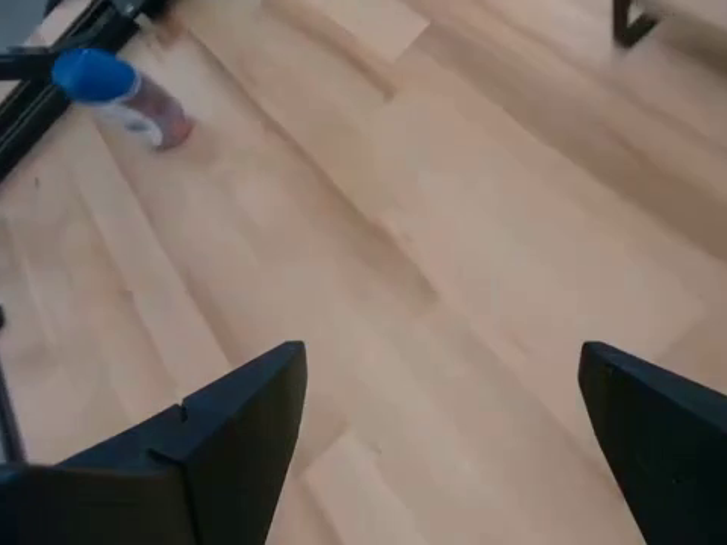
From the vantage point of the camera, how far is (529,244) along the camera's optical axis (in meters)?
0.28

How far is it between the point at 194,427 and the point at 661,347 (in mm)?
235

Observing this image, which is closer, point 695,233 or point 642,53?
point 695,233

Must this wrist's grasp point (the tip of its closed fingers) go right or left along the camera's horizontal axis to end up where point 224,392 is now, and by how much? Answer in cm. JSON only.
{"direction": "left", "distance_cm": 4.1}

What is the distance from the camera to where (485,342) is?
0.27 metres

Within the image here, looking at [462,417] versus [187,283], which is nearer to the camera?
[462,417]

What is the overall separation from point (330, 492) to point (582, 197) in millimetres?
224

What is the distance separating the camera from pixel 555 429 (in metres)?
0.24

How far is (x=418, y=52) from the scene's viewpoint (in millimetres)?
360

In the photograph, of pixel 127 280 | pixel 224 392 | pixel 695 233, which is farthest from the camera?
pixel 127 280

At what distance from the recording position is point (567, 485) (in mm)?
231

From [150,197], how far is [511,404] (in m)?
0.36

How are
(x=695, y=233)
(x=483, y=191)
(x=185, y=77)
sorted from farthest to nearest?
1. (x=185, y=77)
2. (x=483, y=191)
3. (x=695, y=233)

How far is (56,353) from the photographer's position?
0.44 m

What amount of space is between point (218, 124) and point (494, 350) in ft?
1.02

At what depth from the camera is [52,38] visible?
615 mm

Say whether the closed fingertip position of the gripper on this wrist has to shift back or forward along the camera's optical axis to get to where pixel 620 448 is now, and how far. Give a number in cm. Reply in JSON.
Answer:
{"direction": "back", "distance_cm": 2.1}

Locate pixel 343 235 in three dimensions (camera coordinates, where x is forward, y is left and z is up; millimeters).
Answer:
(340, 13, 25)

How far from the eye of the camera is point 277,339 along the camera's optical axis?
1.107 ft

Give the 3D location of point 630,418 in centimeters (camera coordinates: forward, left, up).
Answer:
(8.3, -4.7, -2.6)

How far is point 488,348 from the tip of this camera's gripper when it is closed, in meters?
0.17

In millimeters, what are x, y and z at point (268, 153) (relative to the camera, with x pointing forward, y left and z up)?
(398, 74, 94)

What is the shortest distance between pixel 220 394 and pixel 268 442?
1.3 cm

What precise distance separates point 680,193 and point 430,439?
18.9cm

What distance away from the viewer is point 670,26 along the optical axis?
0.28 m

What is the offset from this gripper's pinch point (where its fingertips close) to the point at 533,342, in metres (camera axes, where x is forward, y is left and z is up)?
(0.151, -0.073, -0.019)

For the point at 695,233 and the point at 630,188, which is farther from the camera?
the point at 630,188
